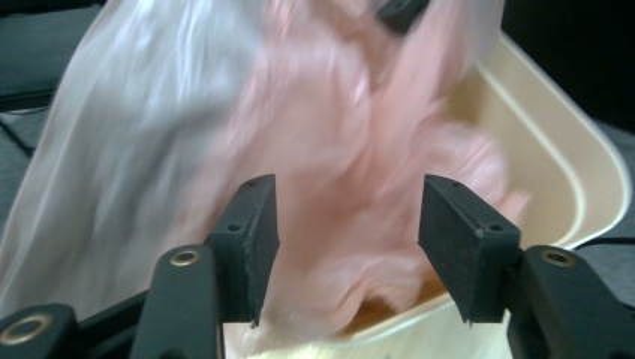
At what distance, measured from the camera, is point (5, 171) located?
3.894 feet

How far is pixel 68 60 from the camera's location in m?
0.89

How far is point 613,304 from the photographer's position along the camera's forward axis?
0.187ft

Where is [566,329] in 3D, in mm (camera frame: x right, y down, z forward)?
(39, 24, 51)

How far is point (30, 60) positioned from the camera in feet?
2.89

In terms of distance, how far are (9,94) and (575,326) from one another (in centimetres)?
117.2

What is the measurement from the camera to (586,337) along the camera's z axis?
0.05m

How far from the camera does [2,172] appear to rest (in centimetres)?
118.4

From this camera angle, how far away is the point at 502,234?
7.4cm

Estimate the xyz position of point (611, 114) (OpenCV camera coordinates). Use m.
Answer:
(1.132, -0.252, 1.244)

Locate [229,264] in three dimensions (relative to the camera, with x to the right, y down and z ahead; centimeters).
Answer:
(-2.1, 2.0, 7.8)

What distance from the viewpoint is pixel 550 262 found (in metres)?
0.07

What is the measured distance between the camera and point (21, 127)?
1.27 metres

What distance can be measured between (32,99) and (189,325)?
111.3 centimetres
